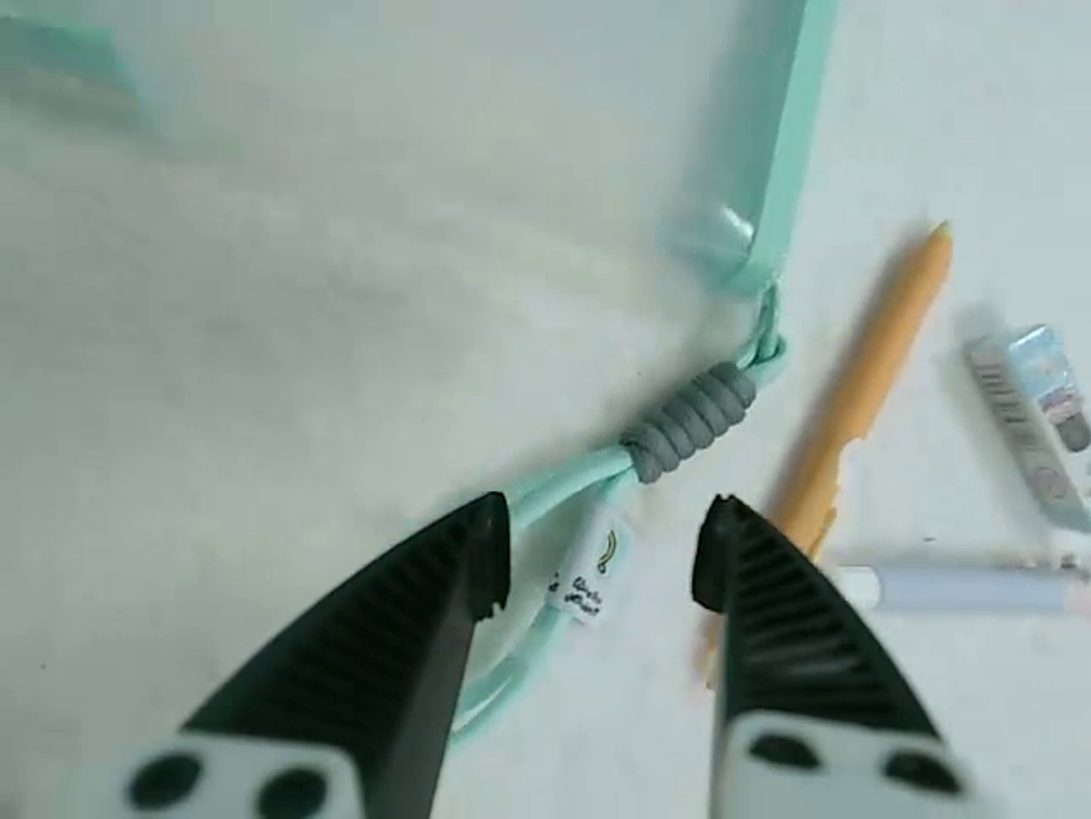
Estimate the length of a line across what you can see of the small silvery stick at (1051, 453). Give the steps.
Physical size ~ 6.3 cm
Opposite edges: (1007, 332), (1081, 535)
Size in the image = sqrt((1081 - 1007)**2 + (535 - 332)**2) = 216 px
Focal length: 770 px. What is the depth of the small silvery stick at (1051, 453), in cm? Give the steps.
Depth = focal length * physical size / size in the image = 770 * 6.3 / 216 = 22.5 cm
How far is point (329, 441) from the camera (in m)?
0.20
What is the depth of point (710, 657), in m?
0.21
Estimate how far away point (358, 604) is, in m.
0.10
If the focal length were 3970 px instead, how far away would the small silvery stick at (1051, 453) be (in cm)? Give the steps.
Depth = focal length * physical size / size in the image = 3970 * 6.3 / 216 = 115.8 cm
